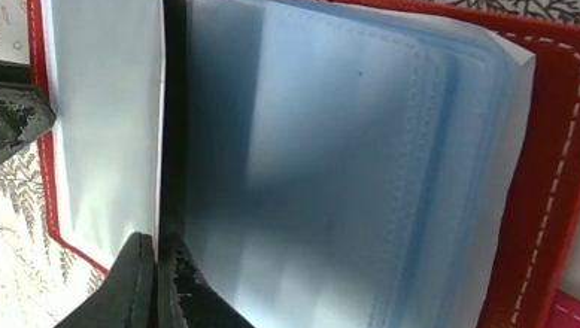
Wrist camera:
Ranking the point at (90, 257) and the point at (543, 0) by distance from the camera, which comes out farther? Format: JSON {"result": "point at (90, 257)"}
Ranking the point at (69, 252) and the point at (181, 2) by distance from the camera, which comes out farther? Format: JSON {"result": "point at (69, 252)"}
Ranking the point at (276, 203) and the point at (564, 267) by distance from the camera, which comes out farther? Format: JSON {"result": "point at (276, 203)"}
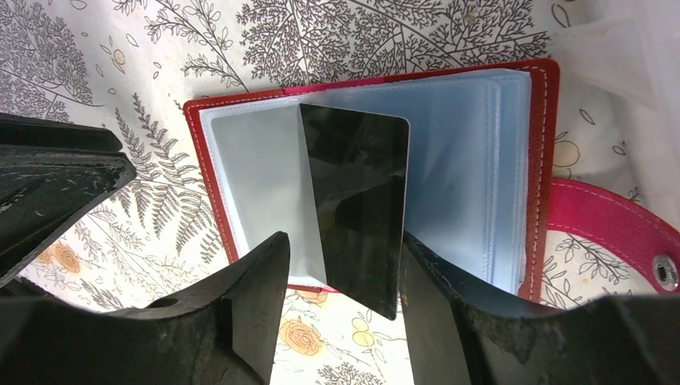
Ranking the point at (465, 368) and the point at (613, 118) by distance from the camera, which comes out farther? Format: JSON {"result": "point at (613, 118)"}
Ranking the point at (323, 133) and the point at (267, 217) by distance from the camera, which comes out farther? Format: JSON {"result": "point at (267, 217)"}
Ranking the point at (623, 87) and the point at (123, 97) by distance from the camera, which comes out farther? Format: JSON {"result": "point at (123, 97)"}
